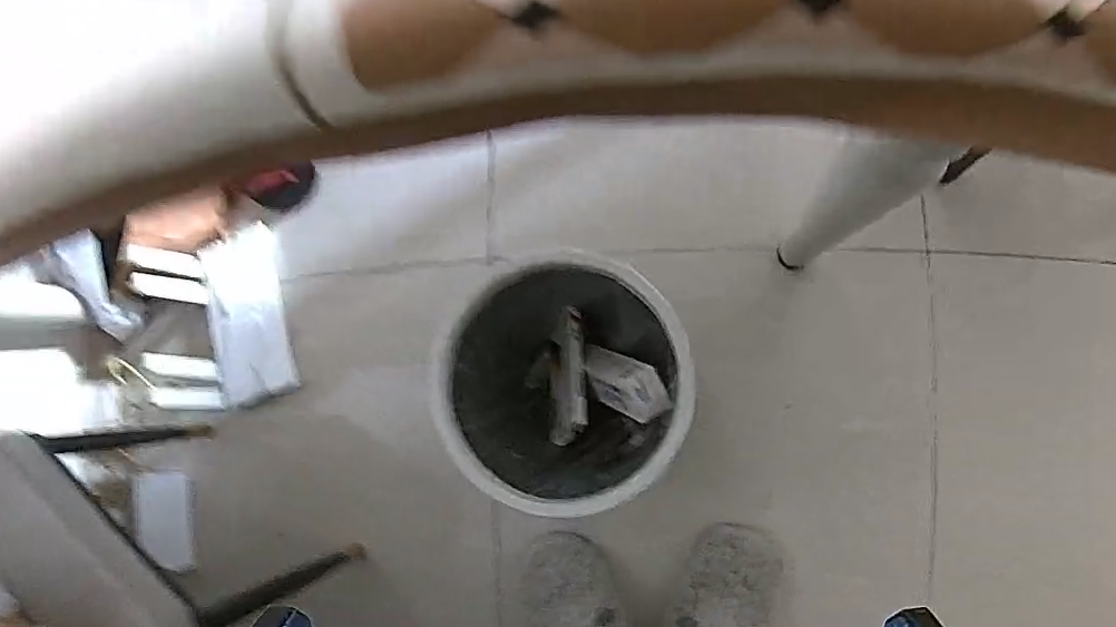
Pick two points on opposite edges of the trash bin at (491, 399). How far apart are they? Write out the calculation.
True size ≈ 24.9 cm
Edges: (502, 274), (625, 500)
Apparent size = √((625 − 502)² + (500 − 274)²) = 257 px
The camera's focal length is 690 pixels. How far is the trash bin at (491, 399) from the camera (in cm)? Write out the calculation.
Depth = focal length × true size / apparent size = 690 × 24.9 / 257 = 66.9 cm
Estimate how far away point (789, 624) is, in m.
0.871
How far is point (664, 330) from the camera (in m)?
0.619
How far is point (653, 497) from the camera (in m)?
0.894
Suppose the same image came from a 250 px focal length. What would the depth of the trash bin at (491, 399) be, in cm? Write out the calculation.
Depth = focal length × true size / apparent size = 250 × 24.9 / 257 = 24.2 cm
